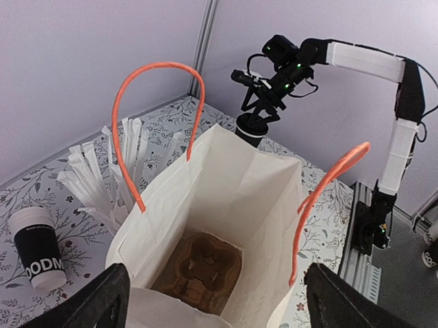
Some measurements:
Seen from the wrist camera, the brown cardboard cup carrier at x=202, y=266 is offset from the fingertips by 28 mm left.
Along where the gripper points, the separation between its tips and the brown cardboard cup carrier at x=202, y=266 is 208 mm.
